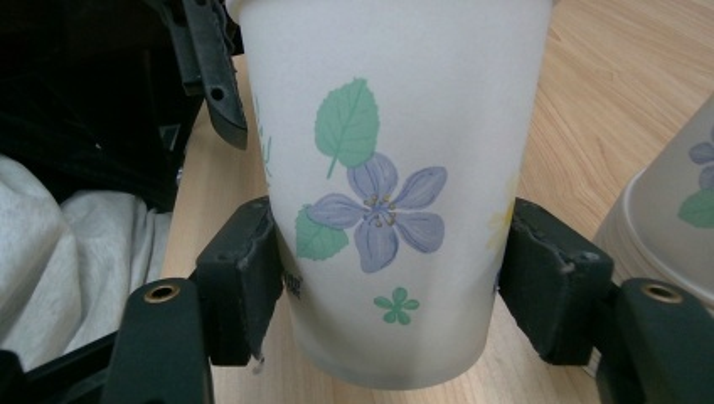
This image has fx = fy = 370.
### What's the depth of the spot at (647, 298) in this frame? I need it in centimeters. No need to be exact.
Roughly 6 centimeters.

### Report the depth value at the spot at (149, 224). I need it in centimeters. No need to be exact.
Estimated at 32 centimeters.

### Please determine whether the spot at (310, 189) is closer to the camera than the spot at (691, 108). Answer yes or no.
yes

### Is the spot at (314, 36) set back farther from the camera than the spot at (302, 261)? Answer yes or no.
no

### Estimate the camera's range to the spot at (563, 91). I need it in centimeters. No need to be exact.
Roughly 34 centimeters from the viewpoint.

